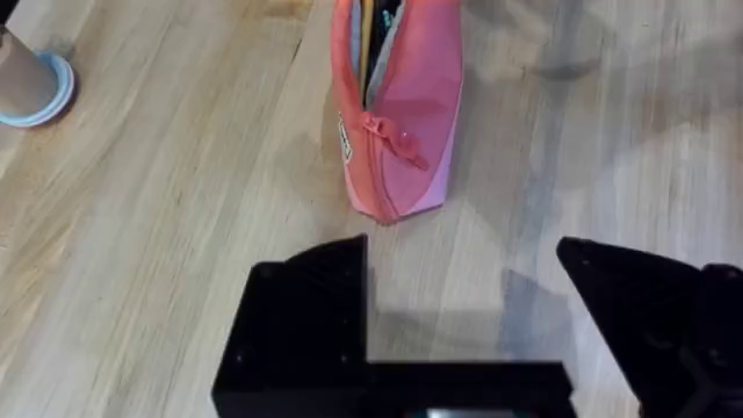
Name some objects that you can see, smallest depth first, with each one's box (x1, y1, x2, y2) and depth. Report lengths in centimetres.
- pink pencil case: [331, 0, 463, 223], 27.2 cm
- yellow pencil: [359, 0, 374, 101], 34.1 cm
- beige cup: [0, 26, 57, 117], 37.1 cm
- light blue coaster: [0, 51, 74, 128], 40.3 cm

